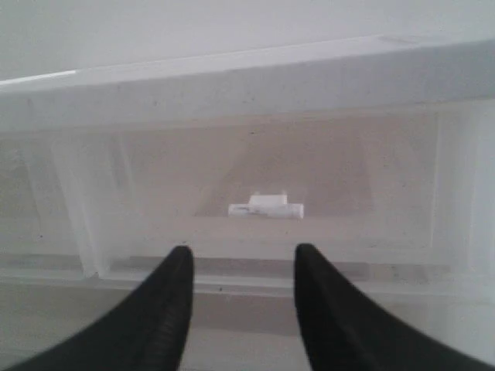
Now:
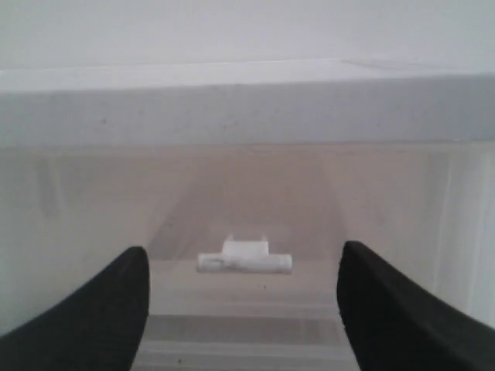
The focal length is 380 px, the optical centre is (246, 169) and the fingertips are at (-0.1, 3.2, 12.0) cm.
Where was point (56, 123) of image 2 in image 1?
[120, 106]
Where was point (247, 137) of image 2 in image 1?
[262, 108]
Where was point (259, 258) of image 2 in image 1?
[278, 207]
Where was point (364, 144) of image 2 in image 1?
[359, 109]
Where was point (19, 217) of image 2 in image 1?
[98, 180]
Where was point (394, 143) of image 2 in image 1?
[384, 106]
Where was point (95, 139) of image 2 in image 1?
[149, 116]
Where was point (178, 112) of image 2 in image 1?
[208, 92]
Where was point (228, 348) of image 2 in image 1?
[260, 282]
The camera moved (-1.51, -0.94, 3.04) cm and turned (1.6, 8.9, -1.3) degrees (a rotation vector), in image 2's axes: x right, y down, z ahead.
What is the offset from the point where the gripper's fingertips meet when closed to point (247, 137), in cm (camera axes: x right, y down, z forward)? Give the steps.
Match in image 1: (262, 108)
Lens distortion: small
With the camera's turn undone = (262, 108) rotated by (-1.6, -8.9, 1.3) degrees = (204, 118)
Parallax in x = 204 − 247 = -43 px
Pixels from centre = 204 − 246 = -42 px
Depth = (focal length × move right − pixels from centre × move ahead) ÷ parallax = (380 × (-1.51) − (-42) × 3.04) ÷ (-43) = (-573.8 − (-127.68)) ÷ (-43) = -446.12 ÷ (-43) = 10.4 cm
Right of the camera = (x − centre x) × depth ÷ focal length = (247 − 246) × 10.4 ÷ 380 = 0.0 cm
Down from the camera = (y − centre y) × depth ÷ focal length = (137 − 169) × 10.4 ÷ 380 = -0.9 cm
From the fingertips = (right, down, depth) − fingertips = (0.0, -0.9, 10.4) − (-0.1, 3.2, 12.0) = (0.1, -4.1, -1.6) cm
If I closed now, would that point be between the fingertips? no
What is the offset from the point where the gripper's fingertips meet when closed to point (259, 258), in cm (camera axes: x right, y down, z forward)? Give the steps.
Match in image 1: (278, 207)
Lens distortion: small
With the camera's turn undone = (278, 207) rotated by (-1.6, -8.9, 1.3) degrees = (218, 218)
Parallax in x = 218 − 259 = -41 px
Pixels from centre = 218 − 246 = -28 px
Depth = (focal length × move right − pixels from centre × move ahead) ÷ parallax = (380 × (-1.51) − (-28) × 3.04) ÷ (-41) = (-573.8 − (-85.12)) ÷ (-41) = -488.68 ÷ (-41) = 11.9 cm
Right of the camera = (x − centre x) × depth ÷ focal length = (259 − 246) × 11.9 ÷ 380 = 0.4 cm
Down from the camera = (y − centre y) × depth ÷ focal length = (258 − 169) × 11.9 ÷ 380 = 2.8 cm
From the fingertips = (right, down, depth) − fingertips = (0.4, 2.8, 11.9) − (-0.1, 3.2, 12.0) = (0.5, -0.4, -0.1) cm
If I closed now, would that point be between the fingertips? yes
